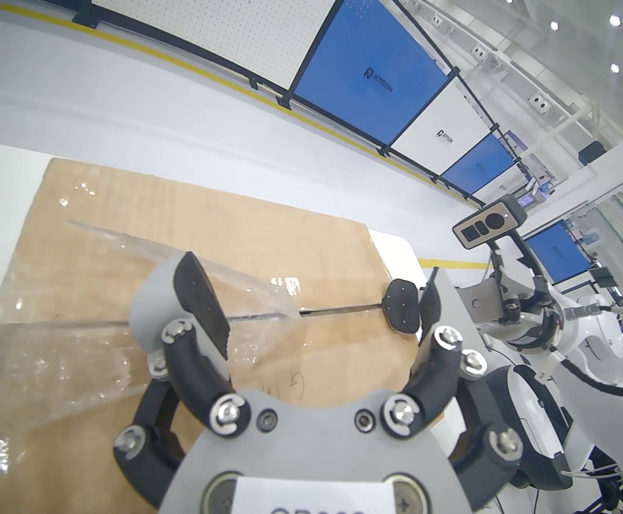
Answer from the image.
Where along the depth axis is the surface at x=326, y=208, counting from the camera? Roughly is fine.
Approximately 6 feet.
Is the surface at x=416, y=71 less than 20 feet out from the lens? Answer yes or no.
Yes.
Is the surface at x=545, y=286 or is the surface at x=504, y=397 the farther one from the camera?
The surface at x=504, y=397.
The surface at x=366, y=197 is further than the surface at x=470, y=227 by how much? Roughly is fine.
Approximately 6 feet.
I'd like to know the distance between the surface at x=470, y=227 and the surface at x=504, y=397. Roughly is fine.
Approximately 5 feet.
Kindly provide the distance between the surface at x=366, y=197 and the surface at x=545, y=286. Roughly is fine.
Approximately 7 feet.
